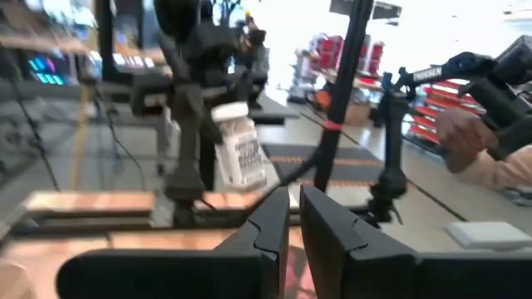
Q: Does the lid at x=224, y=112 appear on the left or right relative to the tool tip?
A: left
Q: What's the sideways correction so the jaws line up with the white-lidded jar, in cm? Number only. Positive means right.
A: -4.6
Q: Robot, how far forward along the gripper's pointing direction is the lid at x=224, y=112 from your fingertips, in cm? Number only.
A: 22.5
Q: Tell me how far into the scene the white-lidded jar sits, measured from the camera. (Unit: cm) Number only.
A: 32.4
